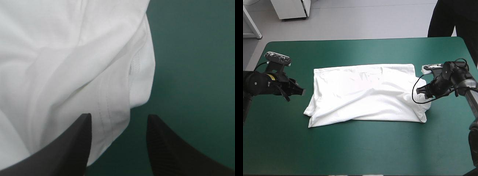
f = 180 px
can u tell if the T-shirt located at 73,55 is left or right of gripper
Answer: left
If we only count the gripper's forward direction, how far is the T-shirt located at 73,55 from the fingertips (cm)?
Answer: 6.2
